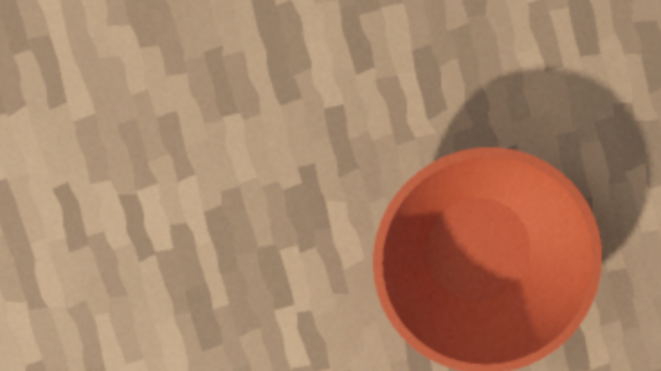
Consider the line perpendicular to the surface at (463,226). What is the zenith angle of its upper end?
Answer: 0 degrees.
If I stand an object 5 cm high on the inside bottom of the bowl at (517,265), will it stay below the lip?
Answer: No.
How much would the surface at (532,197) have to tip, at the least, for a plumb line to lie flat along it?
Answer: 37 degrees.
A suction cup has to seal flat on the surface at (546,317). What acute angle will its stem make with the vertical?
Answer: 58 degrees.
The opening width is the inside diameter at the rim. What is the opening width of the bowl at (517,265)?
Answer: 9 cm.
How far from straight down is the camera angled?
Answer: 6 degrees.
